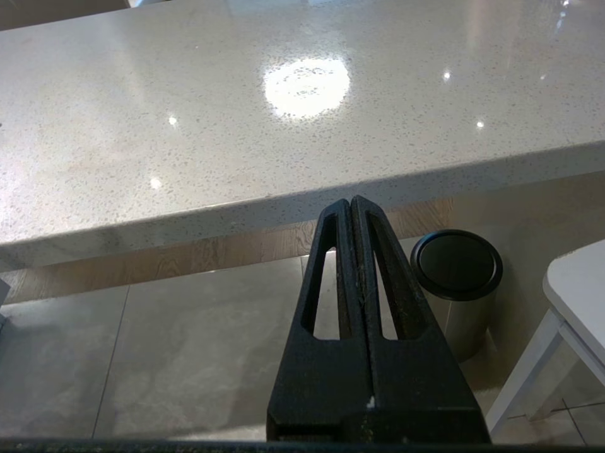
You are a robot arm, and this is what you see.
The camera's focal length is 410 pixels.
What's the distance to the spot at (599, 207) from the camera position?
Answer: ~59 centimetres.
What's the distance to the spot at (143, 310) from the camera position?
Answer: ~129 centimetres.
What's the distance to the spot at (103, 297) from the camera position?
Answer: ~135 centimetres.
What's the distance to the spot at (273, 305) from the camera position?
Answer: ~122 centimetres.
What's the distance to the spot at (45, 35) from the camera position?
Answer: ~74 centimetres.
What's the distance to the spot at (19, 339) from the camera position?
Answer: ~128 centimetres.
